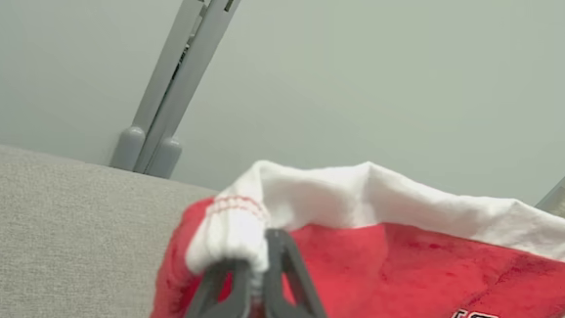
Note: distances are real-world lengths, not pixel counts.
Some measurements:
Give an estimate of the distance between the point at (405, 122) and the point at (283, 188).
My estimate is 35.7 inches.

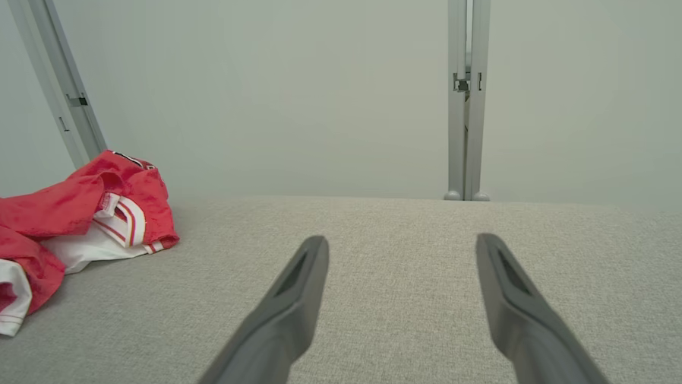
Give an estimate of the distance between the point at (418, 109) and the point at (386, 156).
My estimate is 5.3 inches.

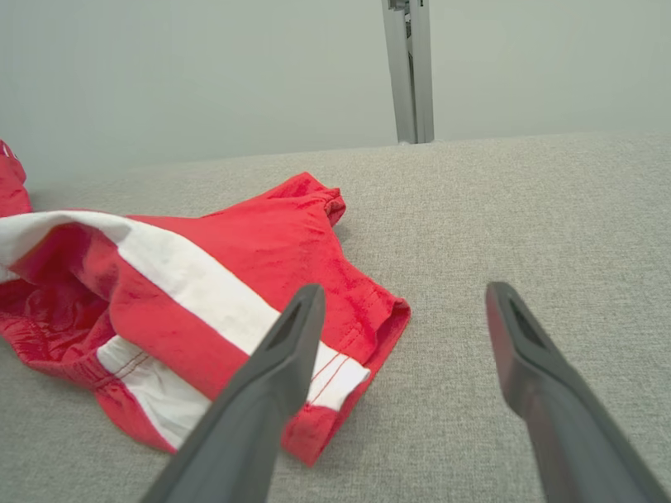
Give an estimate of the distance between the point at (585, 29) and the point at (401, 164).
My estimate is 19.4 inches.

